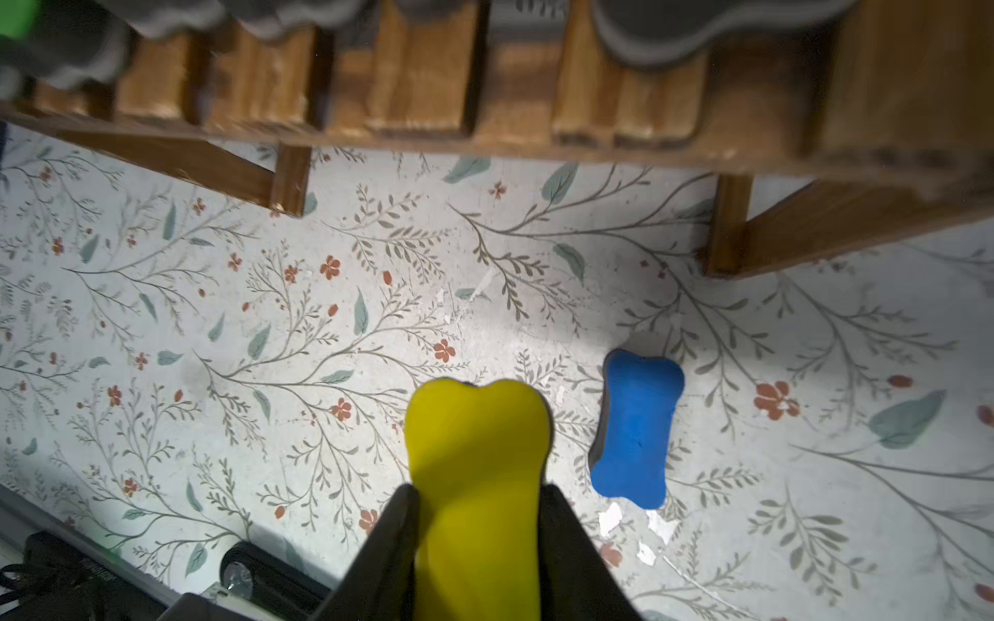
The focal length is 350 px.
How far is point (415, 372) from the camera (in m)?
0.236
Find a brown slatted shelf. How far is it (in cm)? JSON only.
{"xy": [419, 108], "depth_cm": 7.0}
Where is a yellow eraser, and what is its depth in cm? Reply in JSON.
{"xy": [478, 456], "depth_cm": 9.0}
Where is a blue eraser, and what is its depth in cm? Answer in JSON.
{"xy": [633, 429], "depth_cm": 17.7}
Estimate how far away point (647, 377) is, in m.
0.174
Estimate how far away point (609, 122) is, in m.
0.059
